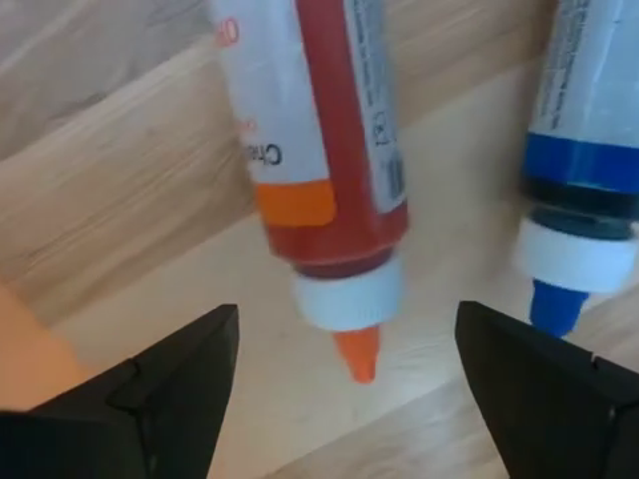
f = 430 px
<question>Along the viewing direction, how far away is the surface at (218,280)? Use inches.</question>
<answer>4.8 inches</answer>
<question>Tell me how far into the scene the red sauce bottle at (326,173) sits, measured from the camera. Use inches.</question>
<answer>3.2 inches</answer>
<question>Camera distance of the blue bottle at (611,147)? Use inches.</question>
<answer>3.6 inches</answer>
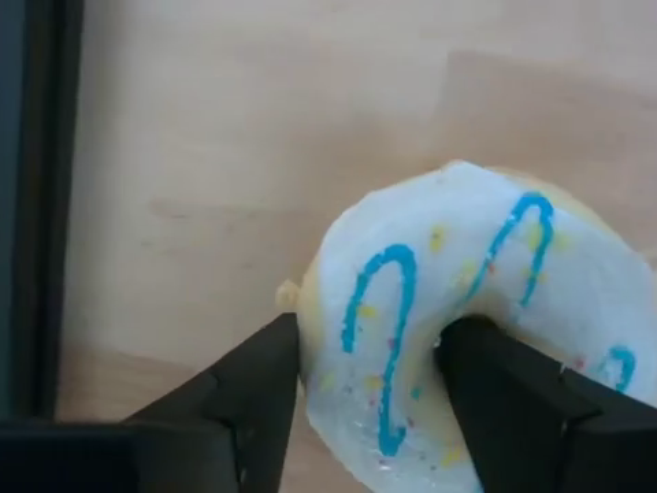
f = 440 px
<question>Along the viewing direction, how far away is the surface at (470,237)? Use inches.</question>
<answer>3.3 inches</answer>
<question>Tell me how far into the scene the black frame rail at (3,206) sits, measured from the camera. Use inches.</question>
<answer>4.0 inches</answer>
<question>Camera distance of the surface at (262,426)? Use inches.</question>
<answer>2.8 inches</answer>
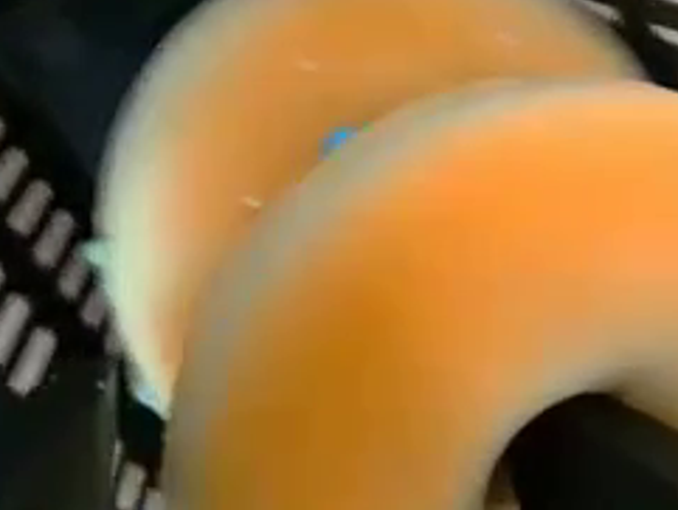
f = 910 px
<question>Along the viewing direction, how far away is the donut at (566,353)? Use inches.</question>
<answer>3.4 inches</answer>
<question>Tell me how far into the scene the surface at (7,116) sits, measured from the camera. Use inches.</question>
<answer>5.7 inches</answer>
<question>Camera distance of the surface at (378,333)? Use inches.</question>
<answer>3.2 inches</answer>
